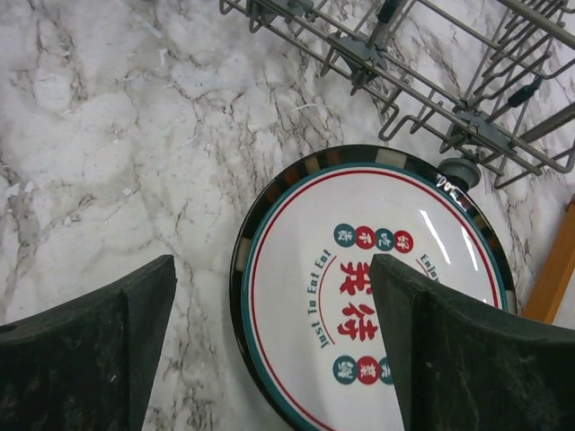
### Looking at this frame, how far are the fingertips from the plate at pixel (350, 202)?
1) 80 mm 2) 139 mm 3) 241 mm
2) 139 mm

